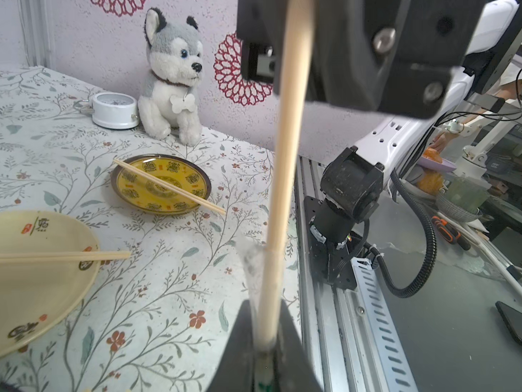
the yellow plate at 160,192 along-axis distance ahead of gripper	282 mm
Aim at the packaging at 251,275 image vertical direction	up
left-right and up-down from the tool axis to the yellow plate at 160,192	left: 179 mm; down: 116 mm
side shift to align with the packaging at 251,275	left: 6 mm
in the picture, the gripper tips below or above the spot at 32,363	above
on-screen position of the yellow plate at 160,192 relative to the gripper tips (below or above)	above
